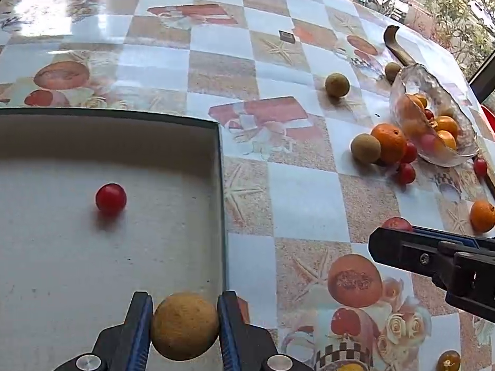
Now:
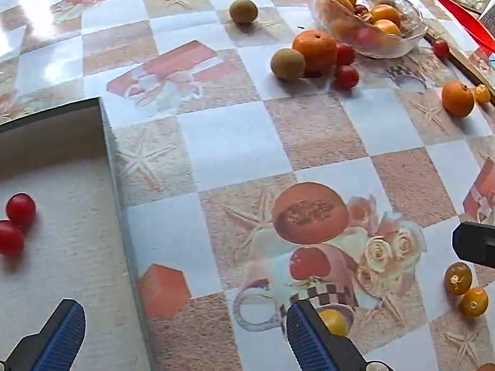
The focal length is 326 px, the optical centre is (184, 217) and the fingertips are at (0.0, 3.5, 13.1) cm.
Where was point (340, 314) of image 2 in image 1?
[362, 369]
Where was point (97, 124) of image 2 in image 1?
[209, 147]
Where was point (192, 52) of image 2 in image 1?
[288, 108]
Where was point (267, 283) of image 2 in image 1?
[312, 330]
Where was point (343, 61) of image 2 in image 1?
[407, 159]
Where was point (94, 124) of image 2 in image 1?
[203, 145]
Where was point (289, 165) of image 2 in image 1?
[348, 236]
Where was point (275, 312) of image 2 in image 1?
[312, 356]
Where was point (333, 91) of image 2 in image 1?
[392, 182]
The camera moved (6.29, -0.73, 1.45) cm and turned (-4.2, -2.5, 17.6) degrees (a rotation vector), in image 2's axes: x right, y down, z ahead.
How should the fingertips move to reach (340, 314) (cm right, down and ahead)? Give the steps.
Match in image 1: (362, 369)
Lens distortion: too large to triangulate
Estimated depth ≈ 16.2 cm
Right of the camera ≈ 8.7 cm
Down from the camera ≈ 5.4 cm
Offset = (right, down, depth) − fingertips = (8.7, 5.4, 16.2) − (0.0, 3.5, 13.1) = (8.7, 1.9, 3.1) cm
If I closed now, would that point be between the fingertips? no
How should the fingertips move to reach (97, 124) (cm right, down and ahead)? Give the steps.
Match in image 1: (209, 147)
Lens distortion: small
Without the rotation = (209, 147) rotated by (4.2, 2.5, -17.6) degrees = (197, 115)
Disparity in x = 197 − 97 = 100 px
Pixels from centre = 197 − 184 = 13 px
Depth = (focal length × move right − pixels from centre × move ahead) ÷ disparity = (326 × 6.29 − 13 × 1.45) ÷ 100 = (2050.54 − 18.85) ÷ 100 = 2031.69 ÷ 100 = 20.3 cm
Right of the camera ≈ -5.7 cm
Down from the camera ≈ -6.1 cm
Offset = (right, down, depth) − fingertips = (-5.7, -6.1, 20.3) − (0.0, 3.5, 13.1) = (-5.7, -9.6, 7.2) cm
If I closed now, would that point be between the fingertips? no
